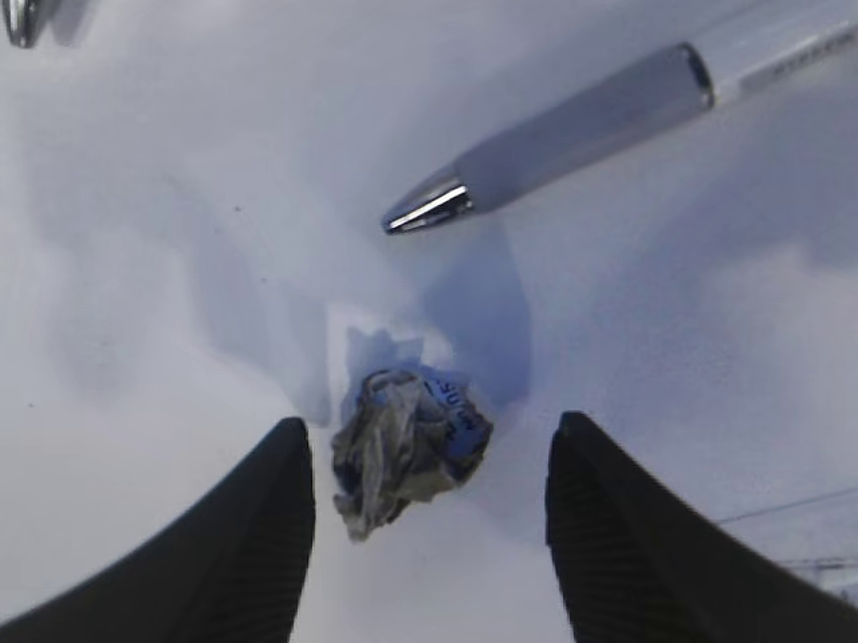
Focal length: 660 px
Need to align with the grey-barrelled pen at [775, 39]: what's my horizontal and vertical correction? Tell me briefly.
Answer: 5.2 cm to the right and 6.7 cm up.
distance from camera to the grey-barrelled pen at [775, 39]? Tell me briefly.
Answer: Roughly 9.8 cm from the viewpoint.
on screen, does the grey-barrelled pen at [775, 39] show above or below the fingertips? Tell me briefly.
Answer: The grey-barrelled pen at [775, 39] appears above the fingertips in the image.
